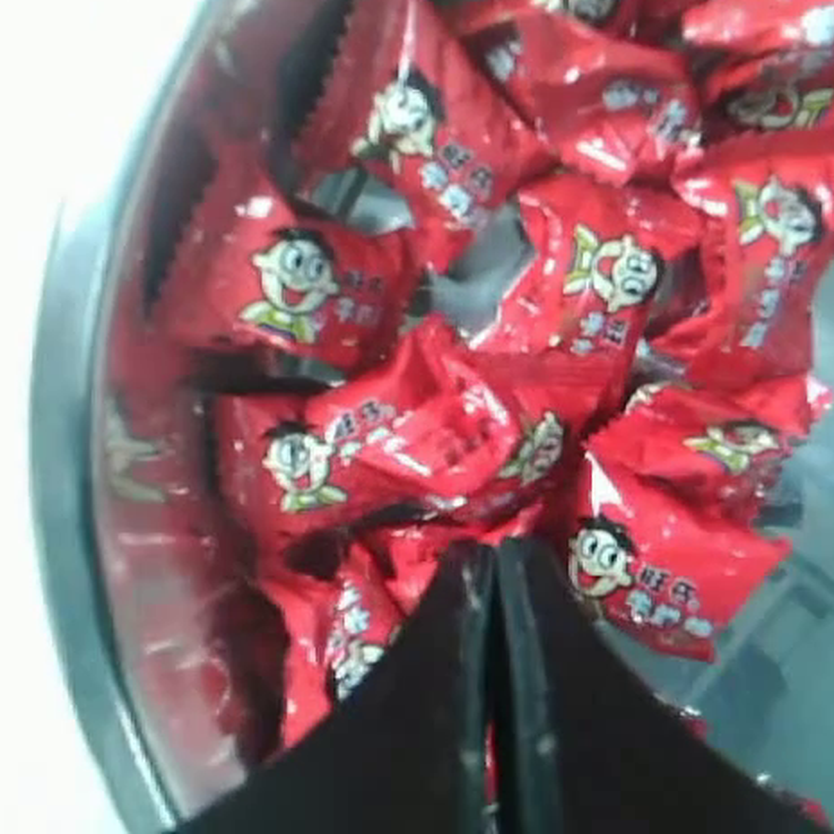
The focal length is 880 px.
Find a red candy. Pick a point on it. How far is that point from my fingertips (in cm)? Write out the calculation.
Where the fingertips would meet: at (499, 604), depth: about 12.0 cm
Red candy: at (408, 108), depth: about 12.5 cm
Ahead = object depth - fingertip depth = 12.5 - 12.0 = 0.5 cm
Right of the fingertips: about -1.3 cm
Down from the fingertips: about -6.9 cm
Distance = sqrt(ahead^2 + right^2 + down^2) = sqrt(0.5^2 + (-1.3)^2 + (-6.9)^2) = 7.0 cm
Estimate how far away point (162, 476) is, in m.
0.130
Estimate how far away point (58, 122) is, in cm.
14.8
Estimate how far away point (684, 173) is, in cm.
12.8
